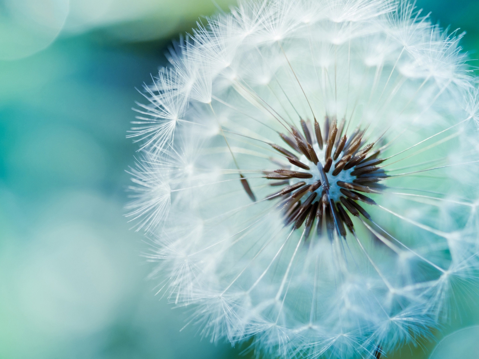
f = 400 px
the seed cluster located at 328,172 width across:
0.012 m
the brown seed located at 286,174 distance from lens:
0.039 m
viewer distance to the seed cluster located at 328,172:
0.038 m
